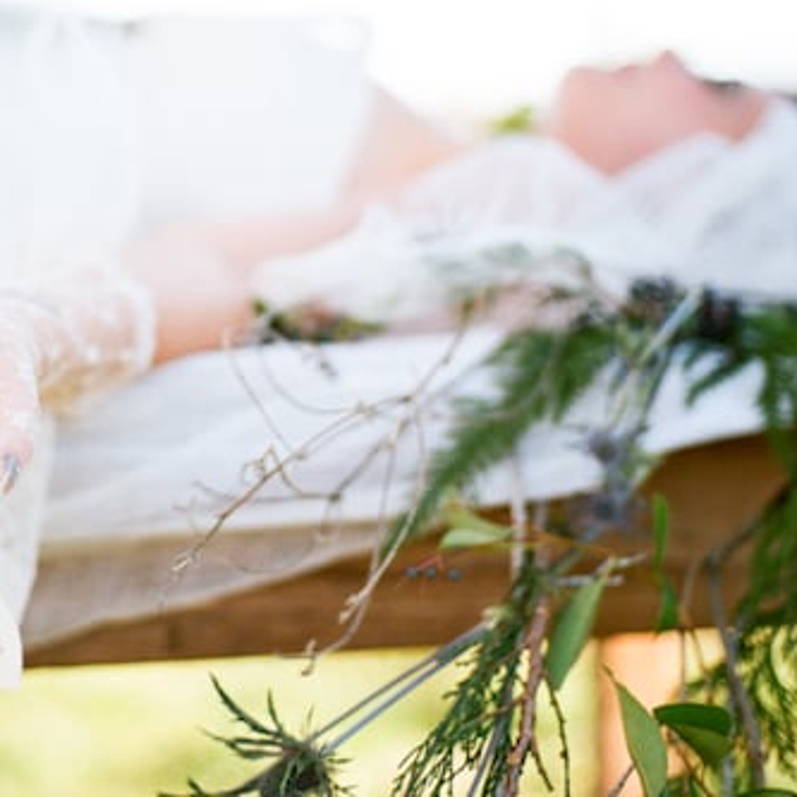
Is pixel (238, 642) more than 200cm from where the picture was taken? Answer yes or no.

No

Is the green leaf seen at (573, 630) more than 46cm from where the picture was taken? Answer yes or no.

Yes

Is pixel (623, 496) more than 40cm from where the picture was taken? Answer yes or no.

Yes

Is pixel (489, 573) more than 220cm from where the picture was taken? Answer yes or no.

No

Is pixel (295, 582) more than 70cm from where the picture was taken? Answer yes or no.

Yes

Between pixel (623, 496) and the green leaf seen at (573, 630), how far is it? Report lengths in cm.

19.3cm

